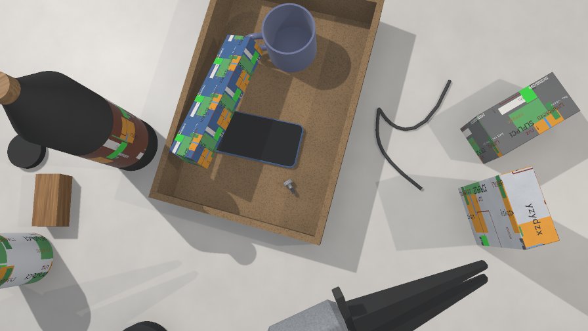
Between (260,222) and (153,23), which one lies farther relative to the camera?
(153,23)

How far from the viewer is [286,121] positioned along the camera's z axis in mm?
722

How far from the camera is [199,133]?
0.635 m

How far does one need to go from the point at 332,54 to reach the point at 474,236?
36.4 centimetres

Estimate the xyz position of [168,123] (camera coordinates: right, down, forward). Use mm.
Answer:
(-209, -70, 748)

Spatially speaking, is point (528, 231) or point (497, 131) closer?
point (528, 231)

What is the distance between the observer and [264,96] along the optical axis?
73.9 cm

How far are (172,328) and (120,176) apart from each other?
261 mm

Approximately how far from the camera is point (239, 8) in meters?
0.765

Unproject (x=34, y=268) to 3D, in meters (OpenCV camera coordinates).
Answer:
(-0.396, 0.158, 0.682)

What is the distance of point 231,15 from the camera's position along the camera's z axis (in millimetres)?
764

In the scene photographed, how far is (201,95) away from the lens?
2.174 ft

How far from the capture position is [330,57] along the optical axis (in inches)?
29.11

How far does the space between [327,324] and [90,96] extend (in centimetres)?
40.4

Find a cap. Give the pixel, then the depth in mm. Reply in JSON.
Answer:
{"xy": [25, 153], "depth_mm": 747}

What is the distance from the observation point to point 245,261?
705mm

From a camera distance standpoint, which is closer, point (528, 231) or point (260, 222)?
point (528, 231)

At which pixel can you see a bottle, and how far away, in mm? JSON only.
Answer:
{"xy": [76, 120], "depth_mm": 512}

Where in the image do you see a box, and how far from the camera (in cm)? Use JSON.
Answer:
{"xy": [508, 211], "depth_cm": 52.8}

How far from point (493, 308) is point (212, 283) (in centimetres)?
42.8
